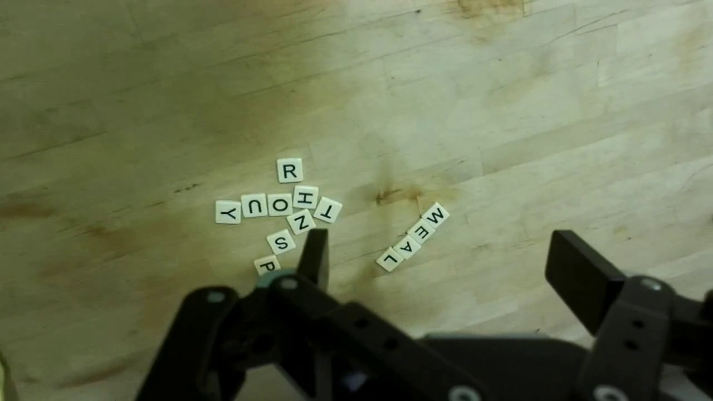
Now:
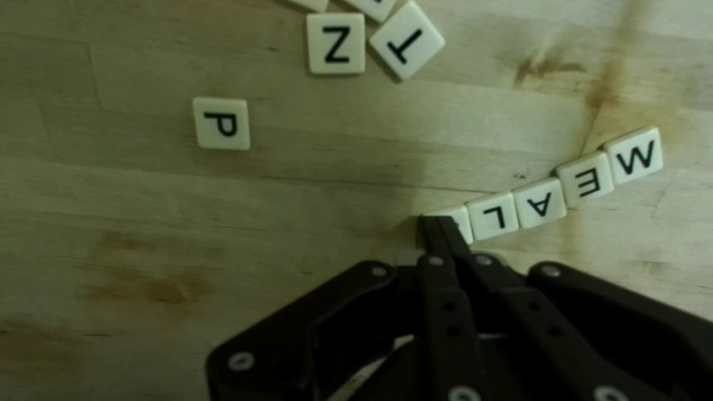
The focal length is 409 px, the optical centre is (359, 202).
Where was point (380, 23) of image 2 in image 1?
[315, 208]
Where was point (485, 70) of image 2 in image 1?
[363, 205]
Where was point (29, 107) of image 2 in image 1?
[189, 290]
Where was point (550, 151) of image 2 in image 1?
[406, 221]
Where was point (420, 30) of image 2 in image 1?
[330, 205]
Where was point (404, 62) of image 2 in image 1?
[330, 217]
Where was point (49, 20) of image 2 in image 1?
[190, 256]
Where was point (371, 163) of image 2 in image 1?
[334, 255]
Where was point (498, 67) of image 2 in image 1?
[367, 202]
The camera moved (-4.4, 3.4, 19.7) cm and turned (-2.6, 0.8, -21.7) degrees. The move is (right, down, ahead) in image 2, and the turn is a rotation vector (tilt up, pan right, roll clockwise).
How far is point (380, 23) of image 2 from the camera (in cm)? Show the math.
In image 1: (315, 208)
Lens distortion: small
With the camera's turn undone = (315, 208) rotated by (2.6, -0.8, 21.7) degrees = (314, 172)
Parallax in y = 172 - 23 = 149 px
Pixels from centre = 172 - 202 = -30 px
Depth = (focal length * move down - pixels from centre * move ahead) / parallax = (409 * 3.4 - (-30) * 19.7) / 149 = (1390.6 - (-591)) / 149 = 1981.6 / 149 = 13.3 cm
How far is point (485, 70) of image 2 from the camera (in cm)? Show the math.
In image 1: (363, 205)
Lens distortion: small
With the camera's turn undone = (363, 205) rotated by (2.6, -0.8, 21.7) degrees = (360, 187)
Parallax in x = 360 - 485 = -125 px
Pixels from centre = 360 - 359 = 1 px
Depth = (focal length * move right - pixels from centre * move ahead) / parallax = (409 * (-4.4) - 1 * 19.7) / (-125) = (-1799.6 - 19.7) / (-125) = -1819.3 / (-125) = 14.6 cm
